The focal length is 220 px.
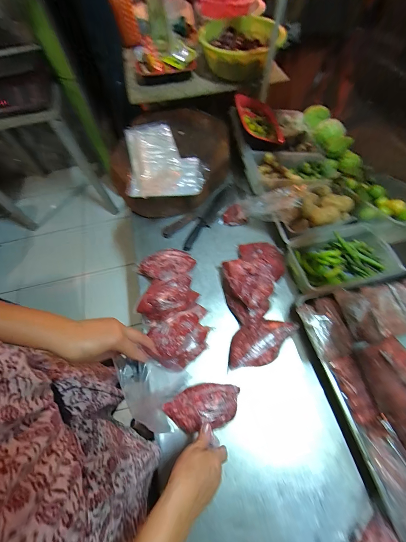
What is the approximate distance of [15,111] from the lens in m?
0.963

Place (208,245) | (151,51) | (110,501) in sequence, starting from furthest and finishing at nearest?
(151,51) > (208,245) > (110,501)

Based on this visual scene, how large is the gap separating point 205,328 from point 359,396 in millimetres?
366

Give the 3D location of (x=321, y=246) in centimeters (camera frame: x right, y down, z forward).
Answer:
(35.2, -7.2, 66.8)

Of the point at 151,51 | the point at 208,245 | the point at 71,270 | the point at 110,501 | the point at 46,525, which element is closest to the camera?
the point at 46,525

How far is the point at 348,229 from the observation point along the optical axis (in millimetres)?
631

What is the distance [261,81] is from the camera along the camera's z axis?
820mm

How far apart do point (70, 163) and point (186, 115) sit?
1322mm

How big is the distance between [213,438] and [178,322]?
0.258 metres

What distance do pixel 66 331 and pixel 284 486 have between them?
0.520 meters

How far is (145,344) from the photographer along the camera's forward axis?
39.8 centimetres

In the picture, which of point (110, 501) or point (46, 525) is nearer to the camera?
point (46, 525)

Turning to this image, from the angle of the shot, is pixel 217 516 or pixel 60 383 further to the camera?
pixel 217 516

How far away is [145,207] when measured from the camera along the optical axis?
2.366 feet

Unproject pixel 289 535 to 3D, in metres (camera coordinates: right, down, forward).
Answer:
(0.163, 0.499, 0.424)

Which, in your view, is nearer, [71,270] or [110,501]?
[110,501]

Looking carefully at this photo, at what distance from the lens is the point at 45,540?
7.16 inches

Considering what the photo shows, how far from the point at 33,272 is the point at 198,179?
141.4 cm

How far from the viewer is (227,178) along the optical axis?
2.747ft

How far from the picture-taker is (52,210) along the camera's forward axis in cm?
180.6

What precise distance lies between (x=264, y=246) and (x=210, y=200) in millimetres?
257

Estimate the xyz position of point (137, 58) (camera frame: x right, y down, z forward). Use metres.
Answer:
(-0.245, -0.796, 0.844)

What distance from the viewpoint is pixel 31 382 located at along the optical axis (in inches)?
9.30
